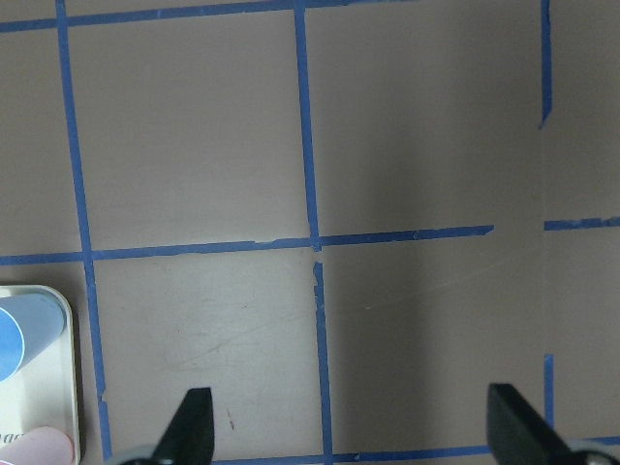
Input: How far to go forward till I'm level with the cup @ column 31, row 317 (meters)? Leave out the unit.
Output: 0.248
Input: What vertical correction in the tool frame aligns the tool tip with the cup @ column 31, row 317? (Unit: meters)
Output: 0.048 down
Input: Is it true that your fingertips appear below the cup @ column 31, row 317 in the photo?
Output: yes
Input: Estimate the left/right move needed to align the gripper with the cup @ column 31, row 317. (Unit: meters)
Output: 0.274 to the left
